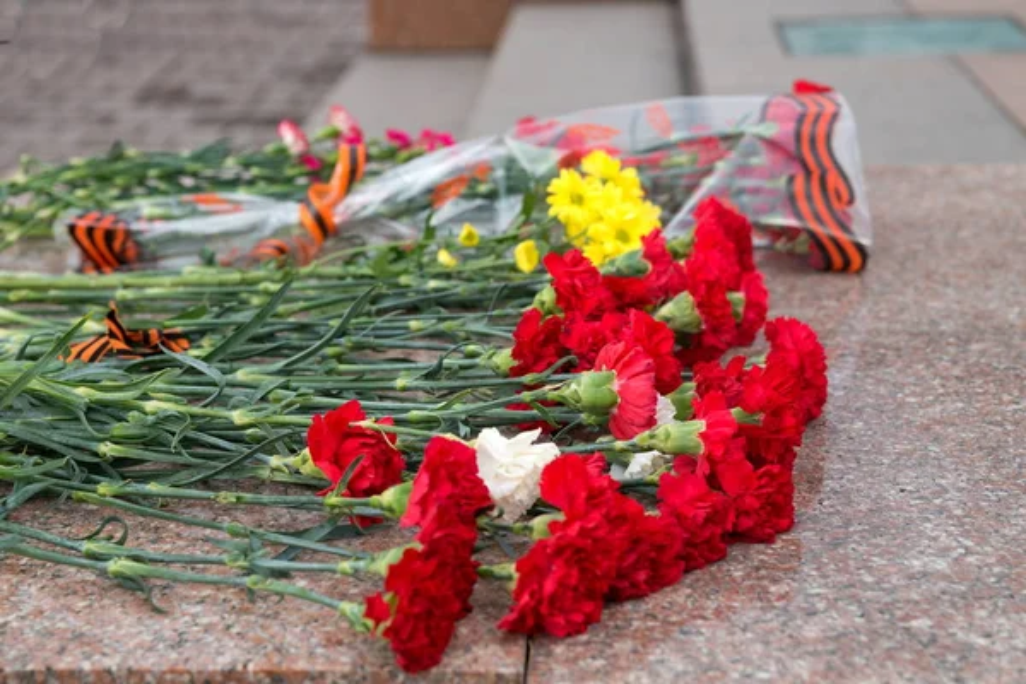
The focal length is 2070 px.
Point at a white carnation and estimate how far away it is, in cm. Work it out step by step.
Location: (513, 469)
Opposite edges: (510, 440), (515, 518)
Size in the image = √((515 - 510)² + (518 - 440)²) = 78 px
True size ≈ 3.7 cm
Depth = focal length · true size / size in the image = 2070 · 3.7 / 78 = 98.2 cm
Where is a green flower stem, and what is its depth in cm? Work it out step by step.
Location: (219, 527)
Opposite edges: (72, 496), (366, 554)
Size in the image = √((366 - 72)² + (554 - 496)²) = 300 px
True size ≈ 14.3 cm
Depth = focal length · true size / size in the image = 2070 · 14.3 / 300 = 98.7 cm
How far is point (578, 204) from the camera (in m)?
1.249
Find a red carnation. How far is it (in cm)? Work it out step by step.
Location: (428, 592)
Opposite edges: (399, 664), (455, 512)
Size in the image = √((455 - 399)² + (664 - 512)²) = 162 px
True size ≈ 7.1 cm
Depth = focal length · true size / size in the image = 2070 · 7.1 / 162 = 90.7 cm
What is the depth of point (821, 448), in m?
1.121
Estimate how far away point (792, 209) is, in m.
1.425
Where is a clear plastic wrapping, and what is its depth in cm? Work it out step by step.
Location: (496, 176)
Opposite edges: (58, 231), (852, 156)
Size in the image = √((852 - 58)² + (231 - 156)²) = 798 px
True size ≈ 55.6 cm
Depth = focal length · true size / size in the image = 2070 · 55.6 / 798 = 144.2 cm
